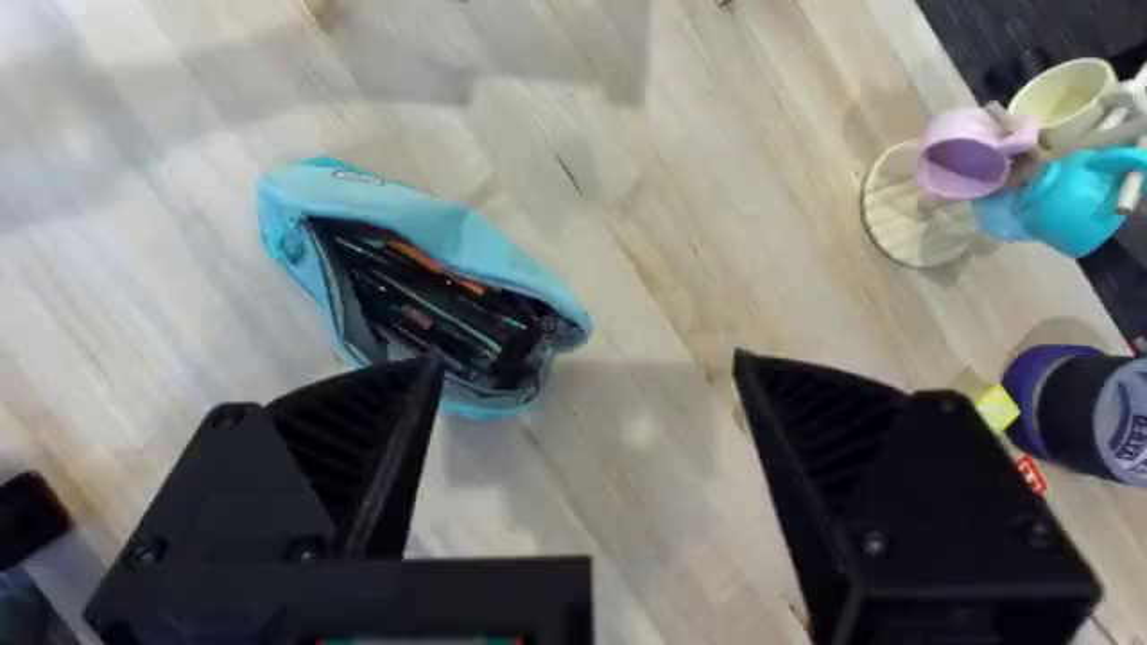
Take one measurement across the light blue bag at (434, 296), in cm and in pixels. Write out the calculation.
Actual span ≈ 21.2 cm
Opposite edges: (257, 211), (556, 355)
Span in the image = sqrt((556 - 257)^2 + (355 - 211)^2) = 332 px
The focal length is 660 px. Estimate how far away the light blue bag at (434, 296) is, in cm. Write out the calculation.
Distance from the camera = focal length * actual span / span in the image = 660 * 21.2 / 332 = 42.1 cm
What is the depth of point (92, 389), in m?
0.439
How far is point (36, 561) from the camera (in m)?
0.431
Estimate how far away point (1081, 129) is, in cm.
38.1
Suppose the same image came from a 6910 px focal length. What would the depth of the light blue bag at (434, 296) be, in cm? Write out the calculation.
Distance from the camera = focal length * actual span / span in the image = 6910 * 21.2 / 332 = 441.2 cm
